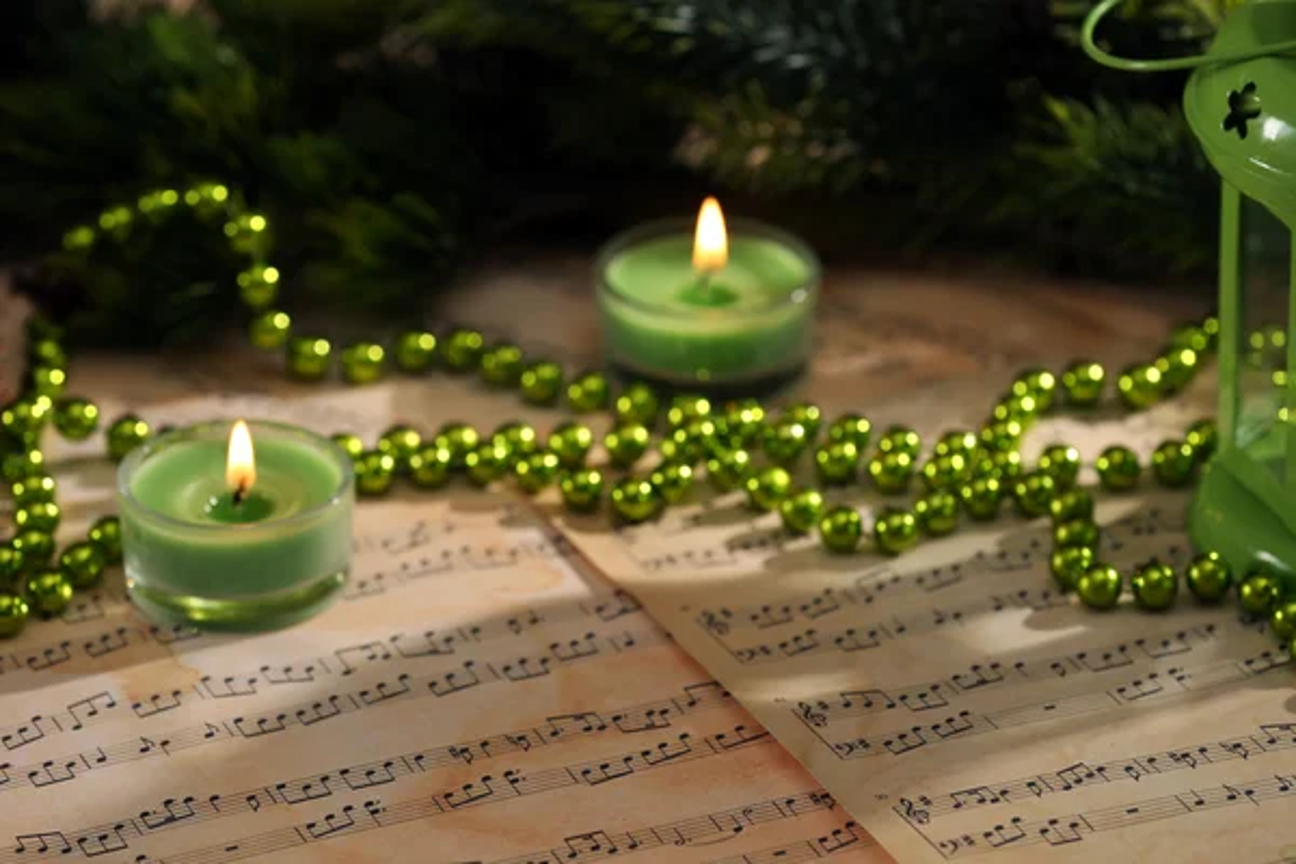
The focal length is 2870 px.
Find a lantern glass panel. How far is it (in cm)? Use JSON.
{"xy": [1264, 338], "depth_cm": 52.2}
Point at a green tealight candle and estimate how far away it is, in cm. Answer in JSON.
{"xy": [236, 525], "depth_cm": 51.3}
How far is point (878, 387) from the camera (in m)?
0.614
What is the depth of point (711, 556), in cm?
55.3
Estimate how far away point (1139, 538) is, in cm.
55.4
